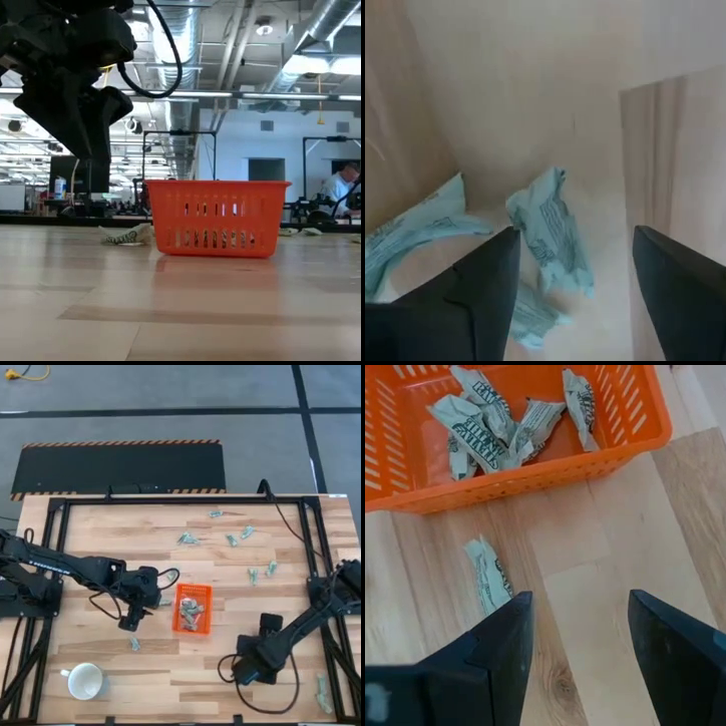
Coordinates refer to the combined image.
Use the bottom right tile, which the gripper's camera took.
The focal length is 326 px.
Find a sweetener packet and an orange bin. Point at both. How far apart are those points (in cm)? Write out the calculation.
Sweetener packet: at (490, 573), depth ≈ 17.9 cm
Orange bin: at (382, 500), depth ≈ 14.2 cm
Offset in the image plane ≈ 5.3 cm
Depth offset = 17.9 - 14.2 = 3.7 cm
Distance = √(offset in the image plane² + depth offset²) = √(5.3² + 3.7²) = 6.5 cm
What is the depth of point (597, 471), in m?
0.178
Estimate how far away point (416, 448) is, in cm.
20.3
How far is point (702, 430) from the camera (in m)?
0.203
